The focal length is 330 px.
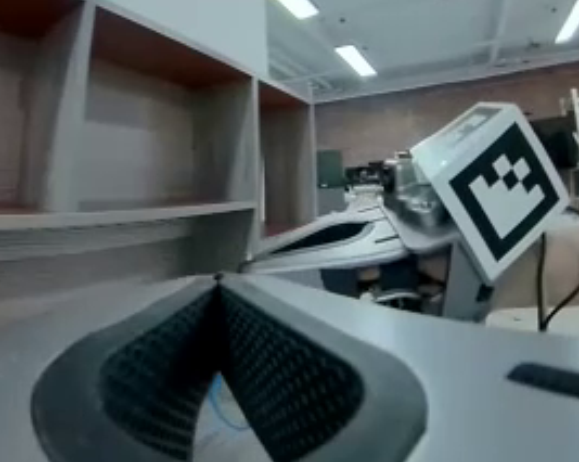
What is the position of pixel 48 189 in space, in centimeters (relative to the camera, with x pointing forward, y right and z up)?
(25.6, -22.5, 2.6)

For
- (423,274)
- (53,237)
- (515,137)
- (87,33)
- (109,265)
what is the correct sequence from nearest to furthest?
(515,137)
(423,274)
(87,33)
(53,237)
(109,265)

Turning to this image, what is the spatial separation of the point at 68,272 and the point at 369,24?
4.057m

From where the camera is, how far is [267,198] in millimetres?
784

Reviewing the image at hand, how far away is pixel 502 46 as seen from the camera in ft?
12.499

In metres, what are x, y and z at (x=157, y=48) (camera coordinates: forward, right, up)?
(0.341, -0.164, 0.226)

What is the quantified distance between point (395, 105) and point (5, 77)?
514.4 centimetres

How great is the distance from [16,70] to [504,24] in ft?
15.156

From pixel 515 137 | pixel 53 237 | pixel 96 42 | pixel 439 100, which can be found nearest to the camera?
pixel 515 137

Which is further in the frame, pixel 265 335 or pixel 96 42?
pixel 96 42

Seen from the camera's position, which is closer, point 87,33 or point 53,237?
point 87,33

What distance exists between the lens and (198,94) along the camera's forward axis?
0.529 m

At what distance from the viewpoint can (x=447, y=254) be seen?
18.1 centimetres

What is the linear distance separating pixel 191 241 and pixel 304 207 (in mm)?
285

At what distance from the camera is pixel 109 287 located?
0.433 metres

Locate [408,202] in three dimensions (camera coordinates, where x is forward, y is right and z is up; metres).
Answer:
(0.199, 0.072, 0.015)

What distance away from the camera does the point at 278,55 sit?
4025 millimetres

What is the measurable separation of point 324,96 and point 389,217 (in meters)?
5.009

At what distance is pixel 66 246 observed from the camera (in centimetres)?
35.4

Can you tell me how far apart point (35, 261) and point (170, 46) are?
0.319 metres

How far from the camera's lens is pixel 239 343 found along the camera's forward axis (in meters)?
0.107

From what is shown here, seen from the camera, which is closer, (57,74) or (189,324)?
(189,324)

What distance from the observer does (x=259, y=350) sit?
0.324 ft
